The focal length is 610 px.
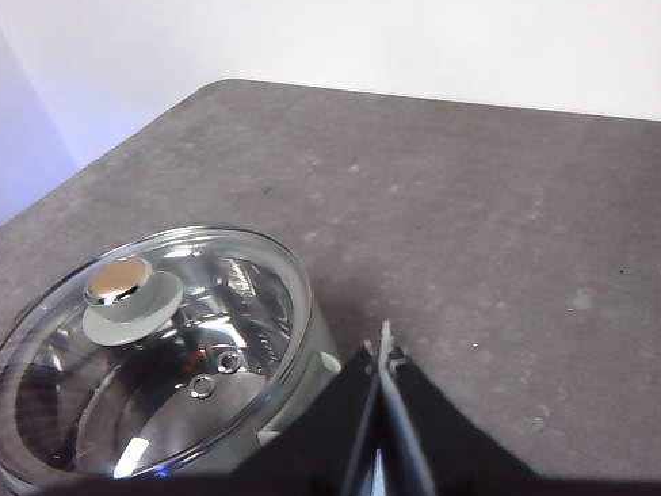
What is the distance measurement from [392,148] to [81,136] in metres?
1.00

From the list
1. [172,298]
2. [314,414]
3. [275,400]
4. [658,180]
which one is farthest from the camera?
[658,180]

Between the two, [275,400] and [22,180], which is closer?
[275,400]

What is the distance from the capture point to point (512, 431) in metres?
0.47

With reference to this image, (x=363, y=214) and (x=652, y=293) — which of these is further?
(x=363, y=214)

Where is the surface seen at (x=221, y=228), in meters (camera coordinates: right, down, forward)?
(-0.090, -0.016, 0.514)

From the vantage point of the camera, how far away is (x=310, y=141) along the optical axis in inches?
34.76

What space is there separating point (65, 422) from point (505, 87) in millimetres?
667

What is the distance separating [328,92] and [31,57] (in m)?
0.81

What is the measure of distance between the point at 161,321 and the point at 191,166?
0.53 meters

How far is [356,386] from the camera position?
106 millimetres

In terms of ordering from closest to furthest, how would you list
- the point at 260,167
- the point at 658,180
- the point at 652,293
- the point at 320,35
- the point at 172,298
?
the point at 172,298 → the point at 652,293 → the point at 658,180 → the point at 260,167 → the point at 320,35

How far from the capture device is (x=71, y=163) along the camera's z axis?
5.351 ft

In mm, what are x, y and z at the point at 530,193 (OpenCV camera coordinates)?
(230, -63, 688)

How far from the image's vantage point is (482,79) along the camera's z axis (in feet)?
2.77

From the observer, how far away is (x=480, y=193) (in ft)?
2.32

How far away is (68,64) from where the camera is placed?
4.482ft

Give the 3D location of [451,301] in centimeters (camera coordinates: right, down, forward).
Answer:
(11.9, 5.3, 59.1)

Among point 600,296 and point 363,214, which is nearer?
point 600,296

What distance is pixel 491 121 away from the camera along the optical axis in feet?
2.70

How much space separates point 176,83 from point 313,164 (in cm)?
51.0

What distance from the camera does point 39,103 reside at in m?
1.52

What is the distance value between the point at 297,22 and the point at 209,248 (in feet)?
1.86
